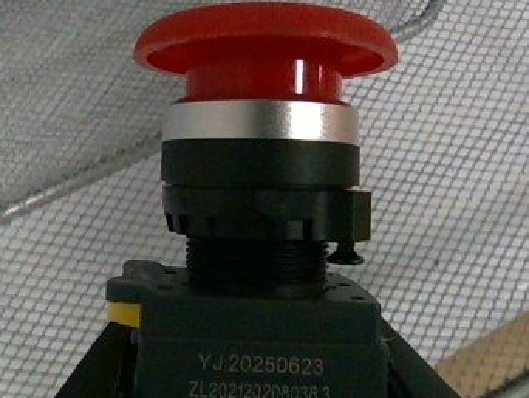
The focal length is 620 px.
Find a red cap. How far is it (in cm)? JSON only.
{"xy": [237, 50], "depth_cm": 8.0}
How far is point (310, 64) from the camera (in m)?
0.081
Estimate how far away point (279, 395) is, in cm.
7.4
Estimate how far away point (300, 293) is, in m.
0.081
